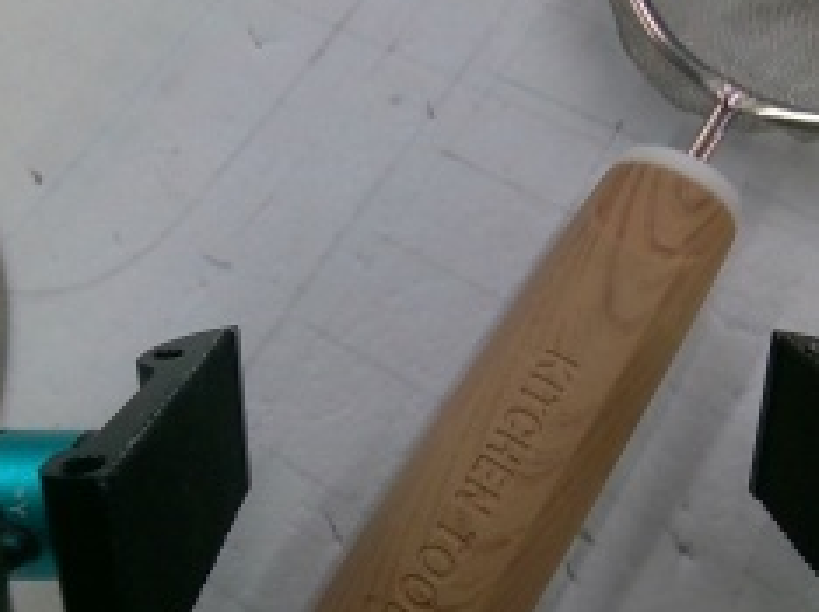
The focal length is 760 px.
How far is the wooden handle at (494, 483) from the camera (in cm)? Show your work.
Physical size ≈ 2.2 cm
Edges: (423, 441), (576, 533)
Size in the image = √((576 - 423)² + (533 - 441)²) = 179 px
Distance = focal length · physical size / size in the image = 760 · 2.2 / 179 = 9.3 cm
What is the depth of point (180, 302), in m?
0.12
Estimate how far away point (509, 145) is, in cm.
13.4
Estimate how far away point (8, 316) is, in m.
0.12
